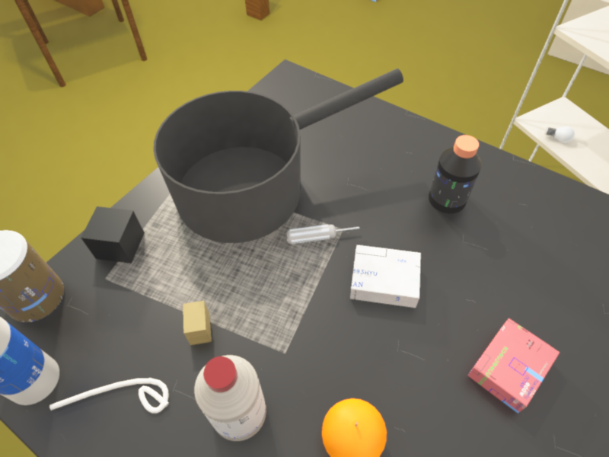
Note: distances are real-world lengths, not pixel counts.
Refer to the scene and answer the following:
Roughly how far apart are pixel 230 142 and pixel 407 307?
391mm

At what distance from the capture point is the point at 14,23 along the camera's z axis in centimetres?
243.6

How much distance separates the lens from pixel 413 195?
732 mm

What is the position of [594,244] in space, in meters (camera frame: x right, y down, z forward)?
(0.413, 0.022, 0.674)

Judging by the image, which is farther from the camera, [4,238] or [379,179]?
[379,179]

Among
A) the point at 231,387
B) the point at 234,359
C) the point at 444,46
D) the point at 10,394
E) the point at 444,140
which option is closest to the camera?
the point at 231,387

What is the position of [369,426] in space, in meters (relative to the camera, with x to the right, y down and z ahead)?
(0.066, 0.201, 0.479)

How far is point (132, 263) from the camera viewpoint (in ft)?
2.193

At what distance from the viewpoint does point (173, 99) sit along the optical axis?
206.3 centimetres

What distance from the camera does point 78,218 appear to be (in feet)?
5.555

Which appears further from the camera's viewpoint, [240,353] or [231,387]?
[240,353]

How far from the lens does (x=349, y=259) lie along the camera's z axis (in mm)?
667

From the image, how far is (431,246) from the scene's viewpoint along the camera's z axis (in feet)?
2.221

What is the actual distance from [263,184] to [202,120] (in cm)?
20.0

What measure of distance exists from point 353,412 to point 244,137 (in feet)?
1.537

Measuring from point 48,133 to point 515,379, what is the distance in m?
1.997

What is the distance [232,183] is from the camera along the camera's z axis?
0.747 meters
